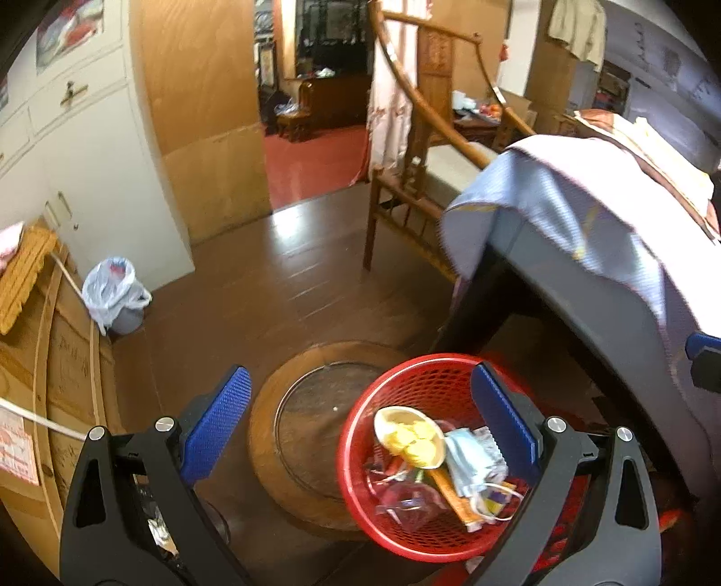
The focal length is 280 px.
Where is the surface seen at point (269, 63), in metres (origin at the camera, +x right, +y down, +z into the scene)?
(-1.203, -2.926, 2.588)

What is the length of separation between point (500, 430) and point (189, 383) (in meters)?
0.943

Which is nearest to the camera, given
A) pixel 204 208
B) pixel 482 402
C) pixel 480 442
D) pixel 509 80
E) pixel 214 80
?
pixel 482 402

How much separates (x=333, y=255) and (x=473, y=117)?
1.485 m

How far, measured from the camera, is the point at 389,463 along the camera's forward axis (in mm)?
288

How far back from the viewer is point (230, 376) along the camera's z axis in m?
0.093

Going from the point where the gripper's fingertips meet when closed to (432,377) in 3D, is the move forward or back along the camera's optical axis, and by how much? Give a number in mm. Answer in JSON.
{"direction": "forward", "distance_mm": 154}

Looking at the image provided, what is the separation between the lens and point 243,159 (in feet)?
4.035

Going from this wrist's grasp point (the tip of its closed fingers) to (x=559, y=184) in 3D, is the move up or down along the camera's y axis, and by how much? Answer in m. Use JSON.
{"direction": "up", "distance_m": 0.117}

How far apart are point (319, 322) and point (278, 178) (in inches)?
55.22

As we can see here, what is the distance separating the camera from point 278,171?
1.994m

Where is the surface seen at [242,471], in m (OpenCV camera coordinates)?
(-0.335, 0.515, 0.603)

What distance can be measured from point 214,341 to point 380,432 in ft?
2.645

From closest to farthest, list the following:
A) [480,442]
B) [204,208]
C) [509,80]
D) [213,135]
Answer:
[480,442], [213,135], [204,208], [509,80]

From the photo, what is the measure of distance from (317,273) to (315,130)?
2434 mm

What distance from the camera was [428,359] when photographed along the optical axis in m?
0.266

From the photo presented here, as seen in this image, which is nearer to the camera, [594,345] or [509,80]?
[594,345]

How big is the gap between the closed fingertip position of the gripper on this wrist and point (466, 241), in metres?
0.185

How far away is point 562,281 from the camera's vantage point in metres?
0.204

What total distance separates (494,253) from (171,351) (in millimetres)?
1015

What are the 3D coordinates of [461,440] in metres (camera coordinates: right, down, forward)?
(0.102, 0.155, 0.241)

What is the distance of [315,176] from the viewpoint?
6.362ft

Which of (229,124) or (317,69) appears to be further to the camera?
(317,69)

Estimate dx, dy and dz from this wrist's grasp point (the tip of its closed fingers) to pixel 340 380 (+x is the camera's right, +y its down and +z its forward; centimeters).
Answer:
(-3.3, 11.5, 30.3)

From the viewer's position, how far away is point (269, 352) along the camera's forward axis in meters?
0.868

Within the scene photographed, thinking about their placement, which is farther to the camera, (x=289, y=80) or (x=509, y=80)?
(x=289, y=80)

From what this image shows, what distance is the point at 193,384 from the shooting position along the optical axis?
0.747m
